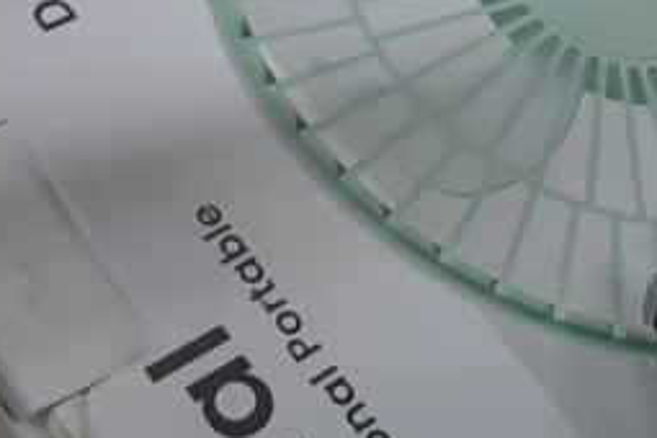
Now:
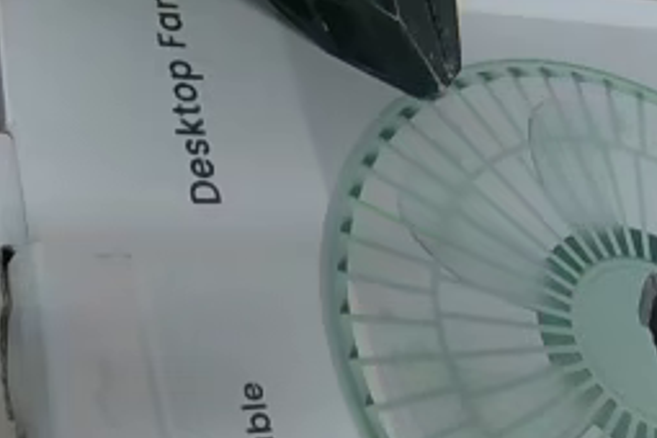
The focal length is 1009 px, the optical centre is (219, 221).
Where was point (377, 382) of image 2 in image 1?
[340, 145]
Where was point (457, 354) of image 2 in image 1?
[412, 76]
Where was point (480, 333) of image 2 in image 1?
[427, 43]
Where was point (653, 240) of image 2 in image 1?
out of view
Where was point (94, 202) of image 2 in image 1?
out of view
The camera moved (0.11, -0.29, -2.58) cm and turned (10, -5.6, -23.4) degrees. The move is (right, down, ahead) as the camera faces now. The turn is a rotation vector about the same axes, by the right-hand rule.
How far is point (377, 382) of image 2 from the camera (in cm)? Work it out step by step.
Match in image 1: (340, 145)
Lens distortion: small
Without the rotation = (340, 145) rotated by (-10, 5.6, 23.4) degrees = (425, 393)
Shift in x = 425 - 377 = 48 px
Pixels from centre = 425 - 219 = 206 px
Depth = (focal length * move right - pixels from centre * move ahead) / shift = (1009 * 0.11 - 206 * (-2.58)) / 48 = (110.99 - (-531.48)) / 48 = 642.47 / 48 = 13.4 cm
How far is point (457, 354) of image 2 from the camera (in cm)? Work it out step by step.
Match in image 1: (412, 76)
Lens distortion: small
Without the rotation = (412, 76) rotated by (-10, 5.6, 23.4) degrees = (521, 358)
Shift in x = 521 - 457 = 64 px
Pixels from centre = 521 - 219 = 302 px
Depth = (focal length * move right - pixels from centre * move ahead) / shift = (1009 * 0.11 - 302 * (-2.58)) / 64 = (110.99 - (-779.16)) / 64 = 890.15 / 64 = 13.9 cm
